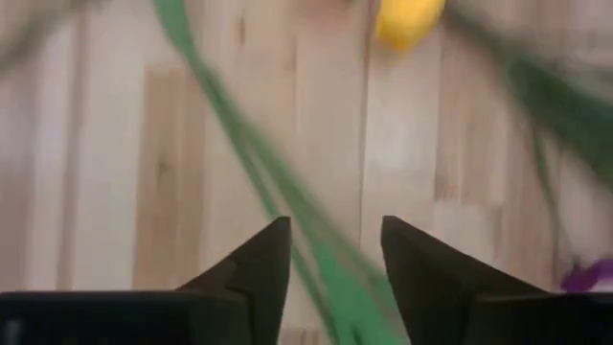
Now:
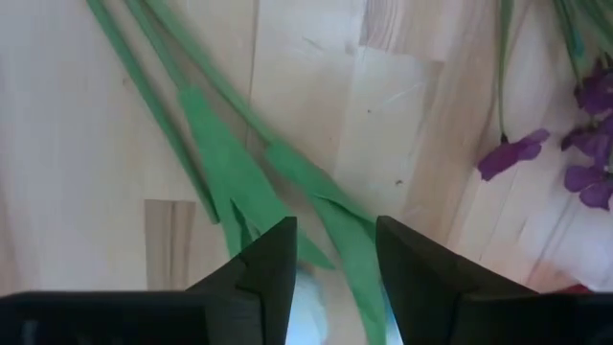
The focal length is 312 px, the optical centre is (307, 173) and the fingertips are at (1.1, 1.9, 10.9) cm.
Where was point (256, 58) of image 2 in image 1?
[363, 219]
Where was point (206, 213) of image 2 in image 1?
[328, 339]
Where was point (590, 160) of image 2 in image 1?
out of view
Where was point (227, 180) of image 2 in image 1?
[349, 311]
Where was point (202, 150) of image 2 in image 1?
[328, 289]
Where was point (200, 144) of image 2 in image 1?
[327, 284]
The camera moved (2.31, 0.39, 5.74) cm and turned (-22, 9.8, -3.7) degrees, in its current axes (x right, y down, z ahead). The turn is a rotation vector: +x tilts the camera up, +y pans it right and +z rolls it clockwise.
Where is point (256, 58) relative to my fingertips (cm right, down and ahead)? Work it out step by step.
Same point in image 1: (363, 219)
Lens distortion: small
Without the rotation = (363, 219) rotated by (22, -9.8, 3.7) degrees = (310, 99)
Shift in x = 310 - 256 = 54 px
Pixels from centre = 310 - 307 = 3 px
Depth = (focal length * move right - pixels from centre * move ahead) / shift = (312 * 2.31 - 3 * 5.74) / 54 = (720.72 - 17.22) / 54 = 703.5 / 54 = 13.0 cm
Right of the camera = (x - centre x) * depth / focal length = (256 - 307) * 13.0 / 312 = -2.1 cm
Down from the camera = (y - centre y) * depth / focal length = (58 - 173) * 13.0 / 312 = -4.8 cm
From the fingertips = (right, down, depth) - fingertips = (-2.1, -4.8, 13.0) - (1.1, 1.9, 10.9) = (-3.2, -6.7, 2.1) cm
Would the fingertips close on that exact spot? no
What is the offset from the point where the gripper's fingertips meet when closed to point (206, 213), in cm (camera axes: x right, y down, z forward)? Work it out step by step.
Same point in image 1: (328, 339)
Lens distortion: small
Without the rotation = (328, 339) rotated by (22, -9.8, 3.7) degrees = (269, 205)
Shift in x = 269 - 206 = 63 px
Pixels from centre = 269 - 307 = -38 px
Depth = (focal length * move right - pixels from centre * move ahead) / shift = (312 * 2.31 - (-38) * 5.74) / 63 = (720.72 - (-218.12)) / 63 = 938.84 / 63 = 14.9 cm
Right of the camera = (x - centre x) * depth / focal length = (206 - 307) * 14.9 / 312 = -4.8 cm
Down from the camera = (y - centre y) * depth / focal length = (213 - 173) * 14.9 / 312 = 1.9 cm
From the fingertips = (right, down, depth) - fingertips = (-4.8, 1.9, 14.9) - (1.1, 1.9, 10.9) = (-5.9, 0.0, 4.0) cm
Would the fingertips close on that exact spot? no
